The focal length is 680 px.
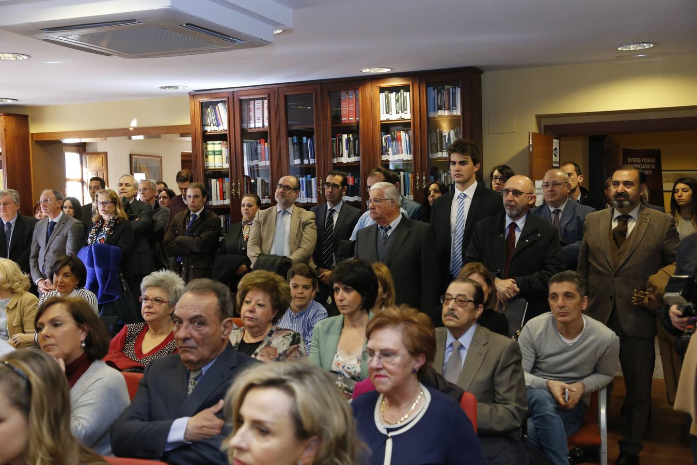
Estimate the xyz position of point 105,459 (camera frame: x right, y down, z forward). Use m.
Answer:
(-0.67, 0.63, 1.87)

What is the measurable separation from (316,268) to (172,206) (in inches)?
101

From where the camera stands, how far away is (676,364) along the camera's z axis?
3973 mm

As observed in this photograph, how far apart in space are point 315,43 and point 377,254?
204 centimetres

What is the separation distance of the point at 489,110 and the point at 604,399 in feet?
14.3

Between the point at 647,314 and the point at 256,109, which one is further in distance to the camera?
the point at 256,109

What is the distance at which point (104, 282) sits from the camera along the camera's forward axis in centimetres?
530

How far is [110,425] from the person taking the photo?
2354 millimetres

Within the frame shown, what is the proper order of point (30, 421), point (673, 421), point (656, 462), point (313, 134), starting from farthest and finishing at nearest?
point (313, 134)
point (673, 421)
point (656, 462)
point (30, 421)

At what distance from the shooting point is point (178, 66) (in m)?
6.36

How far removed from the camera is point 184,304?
2.48 meters

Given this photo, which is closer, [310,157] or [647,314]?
[647,314]

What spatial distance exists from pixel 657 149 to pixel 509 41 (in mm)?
5976

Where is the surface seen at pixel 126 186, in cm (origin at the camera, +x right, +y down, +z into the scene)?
(-223, -46, 677)

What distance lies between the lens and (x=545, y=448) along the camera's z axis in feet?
9.57

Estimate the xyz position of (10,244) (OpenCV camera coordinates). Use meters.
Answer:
(-3.22, 0.12, 6.44)

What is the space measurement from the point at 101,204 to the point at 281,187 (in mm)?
1537

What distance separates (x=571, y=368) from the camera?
10.9ft

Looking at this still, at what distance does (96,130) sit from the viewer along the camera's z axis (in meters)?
8.84

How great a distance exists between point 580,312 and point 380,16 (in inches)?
98.9

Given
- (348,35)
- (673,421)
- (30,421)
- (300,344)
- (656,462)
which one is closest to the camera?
(30,421)

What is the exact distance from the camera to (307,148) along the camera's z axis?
7301mm

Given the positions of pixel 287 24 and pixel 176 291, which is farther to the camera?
pixel 287 24
